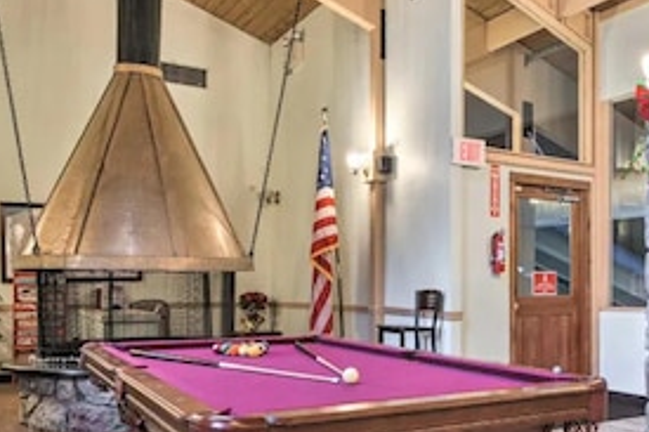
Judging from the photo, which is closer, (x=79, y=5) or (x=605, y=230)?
(x=605, y=230)

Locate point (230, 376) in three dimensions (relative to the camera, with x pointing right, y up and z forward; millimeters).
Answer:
(-359, -630, 2970)

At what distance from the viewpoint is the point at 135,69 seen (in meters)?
6.71

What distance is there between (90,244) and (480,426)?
4423mm

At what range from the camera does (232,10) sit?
364 inches

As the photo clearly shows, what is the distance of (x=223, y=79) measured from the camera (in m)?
9.47

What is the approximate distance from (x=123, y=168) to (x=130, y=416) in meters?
3.35

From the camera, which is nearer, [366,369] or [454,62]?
[366,369]

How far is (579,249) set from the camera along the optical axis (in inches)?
270

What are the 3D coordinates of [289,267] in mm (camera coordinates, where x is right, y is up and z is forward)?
(-393, -628, 9049)

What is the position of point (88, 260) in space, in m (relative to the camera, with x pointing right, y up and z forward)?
(-1.75, -0.35, 5.88)

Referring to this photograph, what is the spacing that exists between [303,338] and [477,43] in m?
3.49

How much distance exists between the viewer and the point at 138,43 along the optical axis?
265 inches

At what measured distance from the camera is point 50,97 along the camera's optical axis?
8820 mm

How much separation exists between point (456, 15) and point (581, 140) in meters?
1.84

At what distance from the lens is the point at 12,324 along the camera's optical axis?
27.9 ft

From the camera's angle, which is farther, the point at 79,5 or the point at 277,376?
the point at 79,5

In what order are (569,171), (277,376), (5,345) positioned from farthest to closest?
(5,345) → (569,171) → (277,376)

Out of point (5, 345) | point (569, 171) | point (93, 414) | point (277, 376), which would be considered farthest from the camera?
point (5, 345)

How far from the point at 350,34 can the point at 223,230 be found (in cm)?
261

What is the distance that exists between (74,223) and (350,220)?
8.95 feet

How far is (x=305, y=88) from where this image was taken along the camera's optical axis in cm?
875

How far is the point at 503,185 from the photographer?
253 inches
